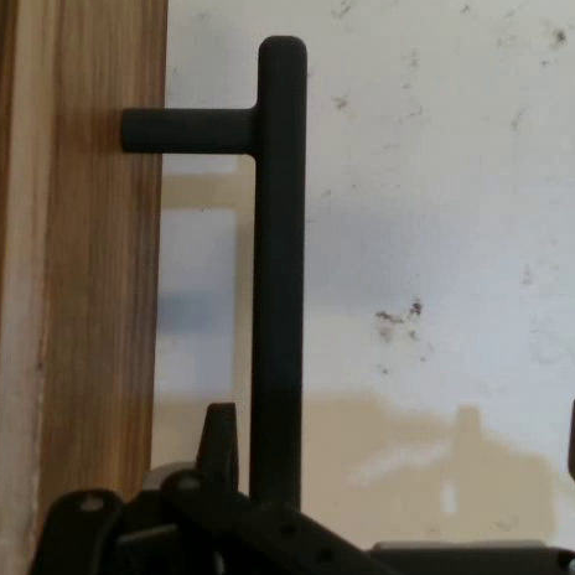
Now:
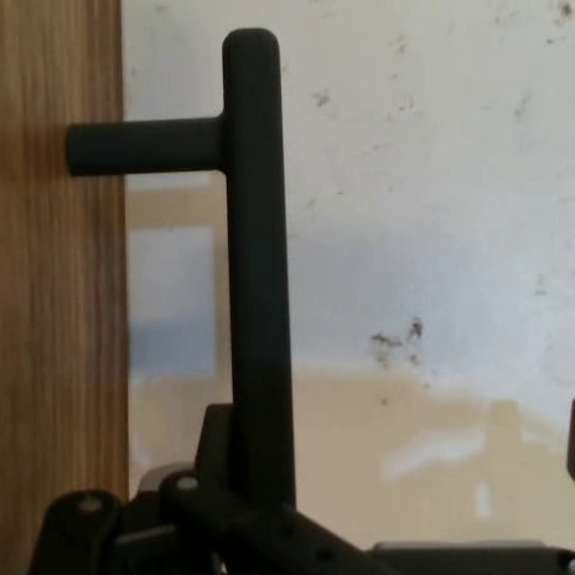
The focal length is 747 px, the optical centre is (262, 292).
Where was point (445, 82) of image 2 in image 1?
[451, 93]
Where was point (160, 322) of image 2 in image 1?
[187, 293]
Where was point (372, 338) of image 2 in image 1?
[376, 315]
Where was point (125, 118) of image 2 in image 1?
[167, 107]
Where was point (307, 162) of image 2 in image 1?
[326, 158]
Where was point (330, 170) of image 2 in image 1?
[345, 165]
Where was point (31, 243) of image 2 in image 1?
[92, 203]
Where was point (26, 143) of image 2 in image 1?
[93, 119]
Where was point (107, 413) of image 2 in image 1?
[139, 365]
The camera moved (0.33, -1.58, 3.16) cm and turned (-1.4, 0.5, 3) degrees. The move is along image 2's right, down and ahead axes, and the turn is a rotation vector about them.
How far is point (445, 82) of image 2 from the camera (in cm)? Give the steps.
In image 1: (451, 93)
Lens distortion: small
Corrected for the turn = (451, 93) rotated by (1.4, -0.5, -3) degrees = (434, 64)
Parallax in y = 64 - 82 = -18 px
Pixels from centre = 64 - 292 = -228 px
Depth = (focal length * move down - pixels from centre * move ahead) / parallax = (747 * (-1.58) - (-228) * 3.16) / (-18) = (-1180.26 - (-720.48)) / (-18) = -459.78 / (-18) = 25.5 cm
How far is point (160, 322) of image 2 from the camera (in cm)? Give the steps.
In image 1: (187, 293)
Lens distortion: small
Corrected for the turn = (187, 293) rotated by (1.4, -0.5, -3) degrees = (180, 279)
Parallax in y = 279 - 322 = -43 px
Pixels from centre = 279 - 292 = -13 px
Depth = (focal length * move down - pixels from centre * move ahead) / parallax = (747 * (-1.58) - (-13) * 3.16) / (-43) = (-1180.26 - (-41.08)) / (-43) = -1139.18 / (-43) = 26.5 cm
